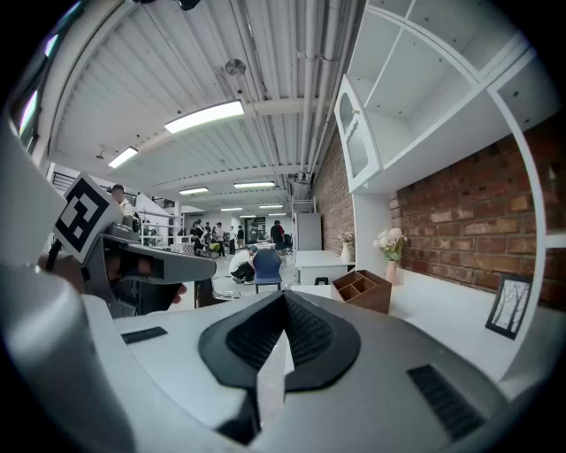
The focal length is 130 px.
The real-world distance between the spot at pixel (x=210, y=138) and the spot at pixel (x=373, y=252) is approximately 3.10 m.
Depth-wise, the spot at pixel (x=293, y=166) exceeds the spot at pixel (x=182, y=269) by 3.27 m.
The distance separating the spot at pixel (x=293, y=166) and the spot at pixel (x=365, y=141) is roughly 3.17 m.
